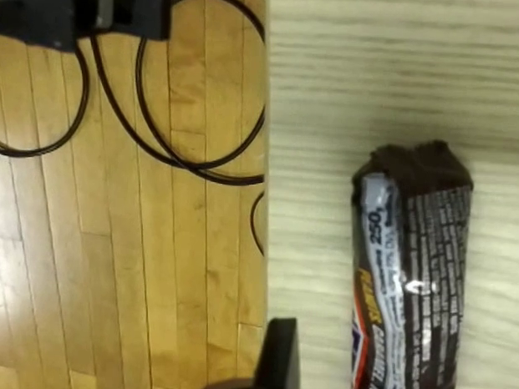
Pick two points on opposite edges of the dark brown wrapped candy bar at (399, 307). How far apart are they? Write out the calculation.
Actual size ≈ 3.1 cm
Endpoints: (354, 305), (463, 312)
Size in the image = sqrt((463 - 354)^2 + (312 - 305)^2) = 109 px
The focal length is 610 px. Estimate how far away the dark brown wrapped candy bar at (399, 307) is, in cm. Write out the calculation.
Distance from the camera = focal length * actual size / size in the image = 610 * 3.1 / 109 = 17.3 cm
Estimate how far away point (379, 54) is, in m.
0.167
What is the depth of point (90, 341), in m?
1.228
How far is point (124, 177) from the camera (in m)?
1.046
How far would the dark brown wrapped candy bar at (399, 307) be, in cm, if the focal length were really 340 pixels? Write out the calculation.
Distance from the camera = focal length * actual size / size in the image = 340 * 3.1 / 109 = 9.7 cm
